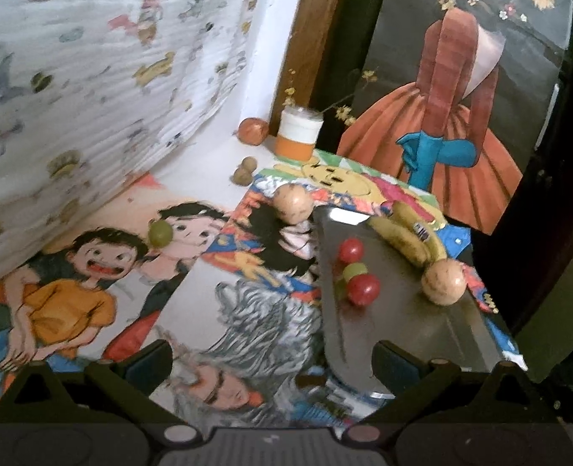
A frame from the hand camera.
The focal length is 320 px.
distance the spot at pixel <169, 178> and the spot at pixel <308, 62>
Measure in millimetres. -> 416 mm
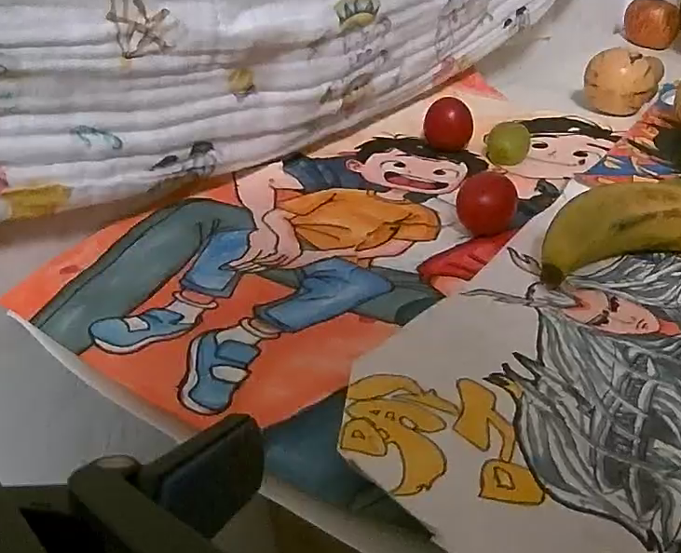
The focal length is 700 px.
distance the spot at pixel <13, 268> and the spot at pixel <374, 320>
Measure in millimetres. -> 157 mm
